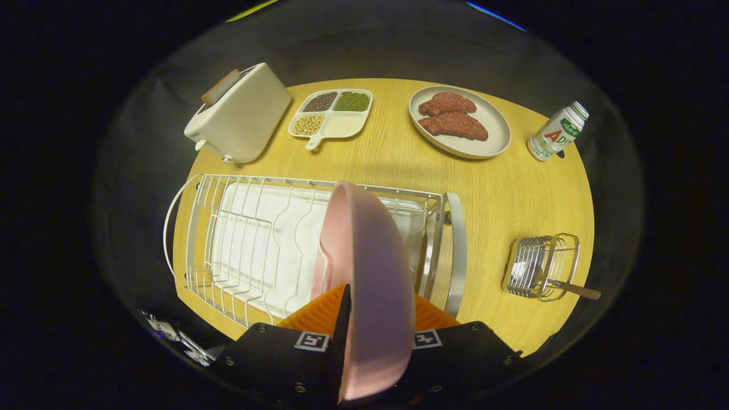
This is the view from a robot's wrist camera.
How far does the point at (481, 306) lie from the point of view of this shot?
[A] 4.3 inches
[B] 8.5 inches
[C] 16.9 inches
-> B
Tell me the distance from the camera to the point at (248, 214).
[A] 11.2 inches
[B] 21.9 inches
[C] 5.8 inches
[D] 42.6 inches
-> A
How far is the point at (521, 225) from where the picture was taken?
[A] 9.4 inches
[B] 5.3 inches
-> A
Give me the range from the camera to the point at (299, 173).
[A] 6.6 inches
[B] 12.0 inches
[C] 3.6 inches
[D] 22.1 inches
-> B
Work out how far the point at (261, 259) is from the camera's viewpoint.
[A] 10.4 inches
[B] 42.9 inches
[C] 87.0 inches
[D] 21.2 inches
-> A
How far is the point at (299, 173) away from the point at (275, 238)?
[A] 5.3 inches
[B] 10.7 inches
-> A
